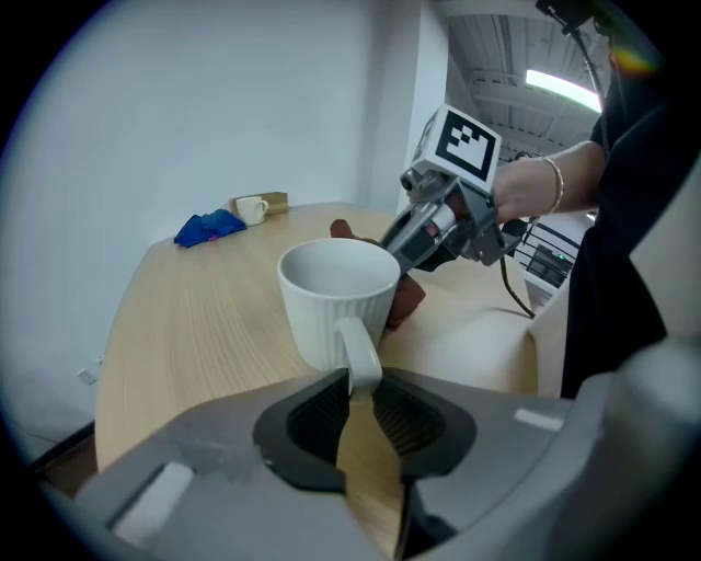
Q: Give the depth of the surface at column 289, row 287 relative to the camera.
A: 4.3 in
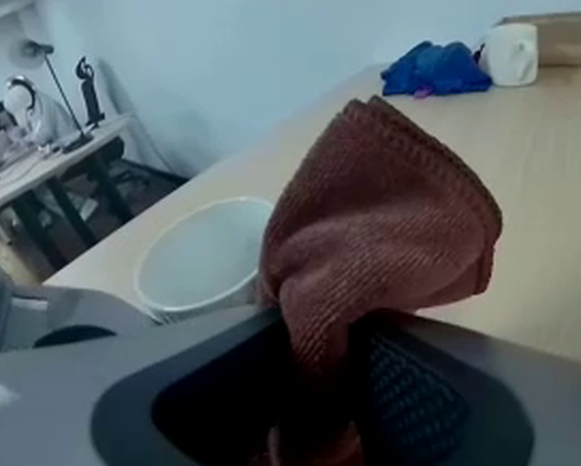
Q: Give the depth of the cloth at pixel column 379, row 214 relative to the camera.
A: 3.9 in
